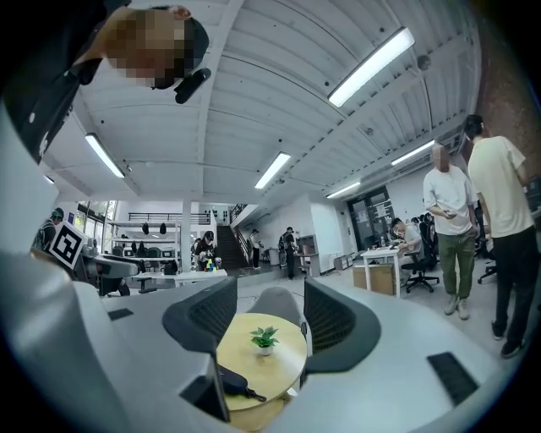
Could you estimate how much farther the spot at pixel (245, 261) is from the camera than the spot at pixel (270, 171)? The spot at pixel (245, 261) is more remote from the camera than the spot at pixel (270, 171) by 2.6 m.
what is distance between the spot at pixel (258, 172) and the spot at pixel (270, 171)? A straight line from the spot at pixel (258, 172) to the spot at pixel (270, 171) would be 0.8 m long.
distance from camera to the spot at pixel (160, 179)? From the viewpoint of this photo, the spot at pixel (160, 179) is 2.5 m away.
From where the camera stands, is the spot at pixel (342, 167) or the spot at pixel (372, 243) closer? Of the spot at pixel (342, 167) and the spot at pixel (372, 243), the camera is closer to the spot at pixel (372, 243).
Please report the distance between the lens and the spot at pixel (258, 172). The distance from the camera to the spot at pixel (258, 172) is 3.0 m.
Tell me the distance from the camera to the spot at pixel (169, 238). The distance from the camera to the spot at pixel (169, 238) is 2.6 m.
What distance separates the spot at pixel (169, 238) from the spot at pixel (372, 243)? The spot at pixel (372, 243) lies at a distance from the spot at pixel (169, 238) of about 4.4 m.
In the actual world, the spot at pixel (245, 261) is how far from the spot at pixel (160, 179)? Taking depth into account, the spot at pixel (245, 261) and the spot at pixel (160, 179) are 4.1 m apart.
